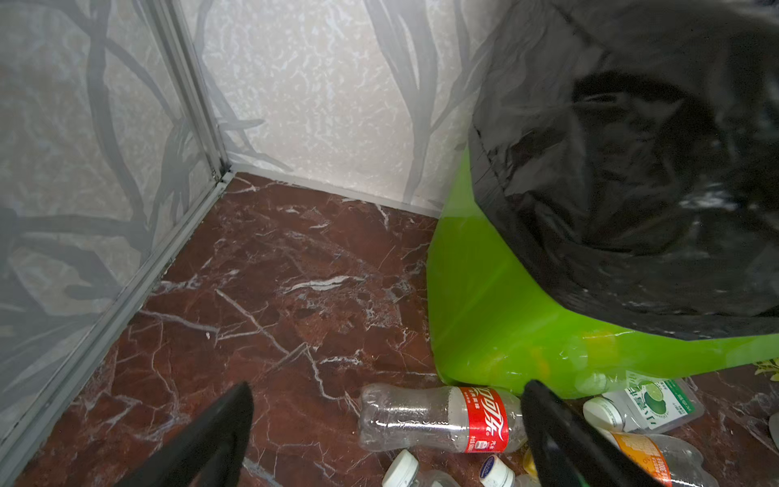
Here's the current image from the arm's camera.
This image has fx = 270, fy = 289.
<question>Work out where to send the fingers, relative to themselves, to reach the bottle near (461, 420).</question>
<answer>8.2 centimeters right; 20.9 centimeters down; 12.3 centimeters forward.</answer>
